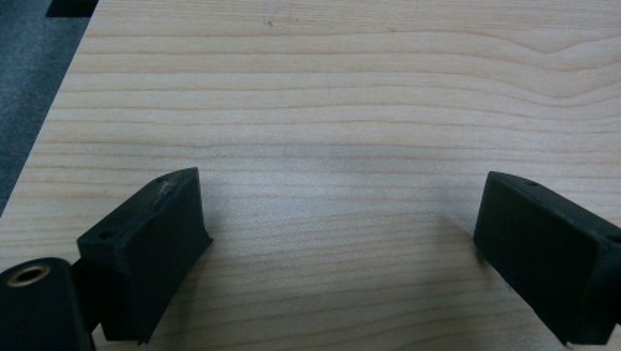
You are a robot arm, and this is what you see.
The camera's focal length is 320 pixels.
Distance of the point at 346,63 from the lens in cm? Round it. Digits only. 13
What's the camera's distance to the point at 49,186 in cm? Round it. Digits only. 11
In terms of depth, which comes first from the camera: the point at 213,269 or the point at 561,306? point at 561,306
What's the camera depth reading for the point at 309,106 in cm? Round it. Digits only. 12
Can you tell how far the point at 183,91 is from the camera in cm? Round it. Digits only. 12
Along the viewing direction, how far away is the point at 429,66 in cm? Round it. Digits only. 13
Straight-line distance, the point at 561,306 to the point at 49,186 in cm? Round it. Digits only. 15
